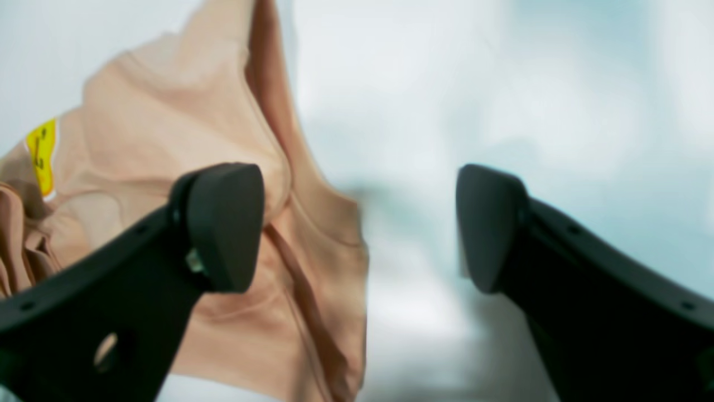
Operator: Estimate how far from the lens the t-shirt at column 167, row 128 is. Write None for anything that's not in the picture.
Robot: About 5.4 in.
Operator: Along the viewing direction, how far away is pixel column 356, row 365?
Robot: About 5.7 in.
Operator: What is the true 3D distance from pixel column 595, row 129 to pixel column 520, row 133?
Robot: About 0.9 in.
